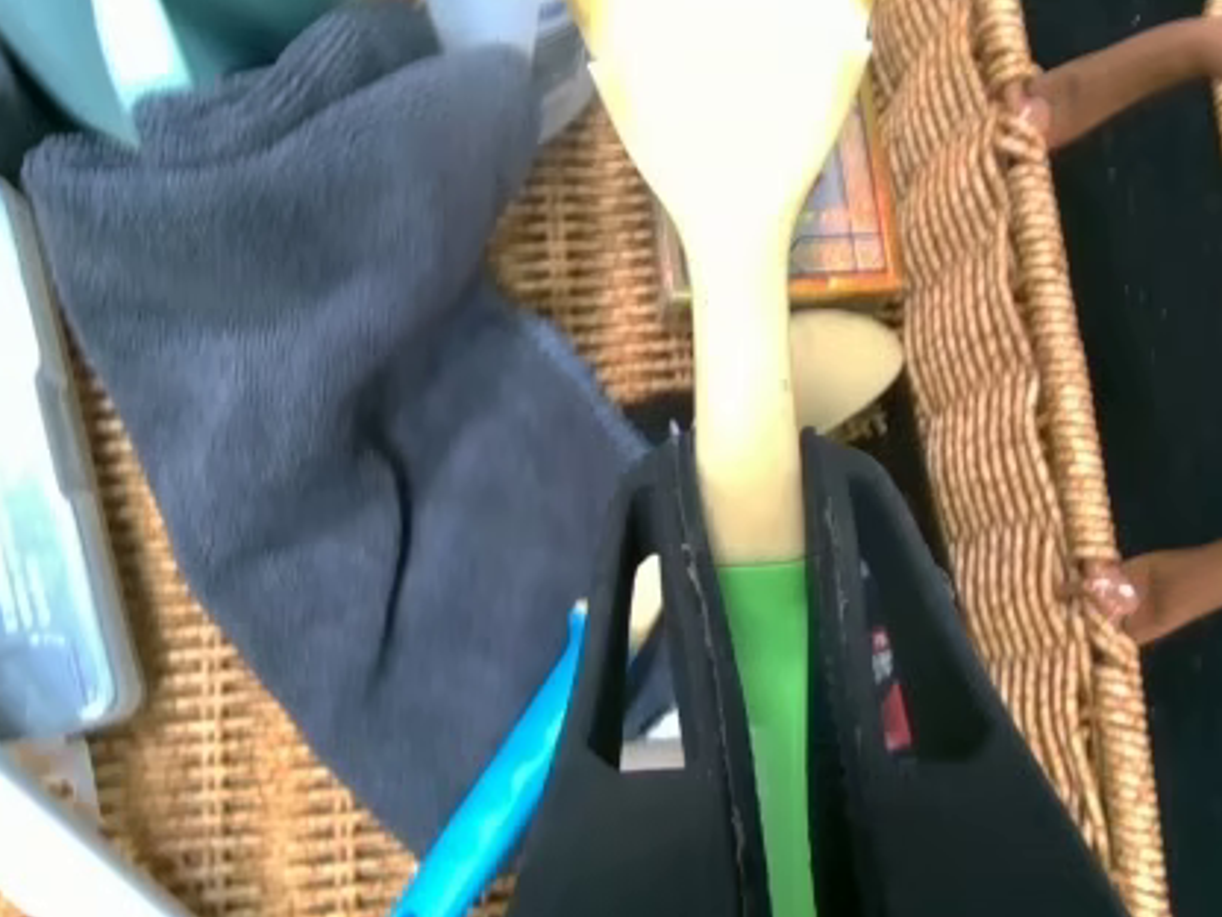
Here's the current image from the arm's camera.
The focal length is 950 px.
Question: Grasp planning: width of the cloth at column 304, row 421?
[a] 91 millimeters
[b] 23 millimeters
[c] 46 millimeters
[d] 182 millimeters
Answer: a

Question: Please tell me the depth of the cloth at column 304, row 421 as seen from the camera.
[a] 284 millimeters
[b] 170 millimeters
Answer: b

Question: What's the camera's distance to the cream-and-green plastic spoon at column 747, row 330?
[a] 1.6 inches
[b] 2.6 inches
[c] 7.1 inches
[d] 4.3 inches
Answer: d

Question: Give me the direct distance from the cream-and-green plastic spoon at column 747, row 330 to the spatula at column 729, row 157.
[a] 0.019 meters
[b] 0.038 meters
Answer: a

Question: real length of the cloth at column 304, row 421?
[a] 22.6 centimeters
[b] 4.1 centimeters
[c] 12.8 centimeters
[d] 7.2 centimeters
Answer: c

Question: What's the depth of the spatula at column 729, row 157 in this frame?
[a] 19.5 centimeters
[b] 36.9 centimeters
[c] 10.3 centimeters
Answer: c

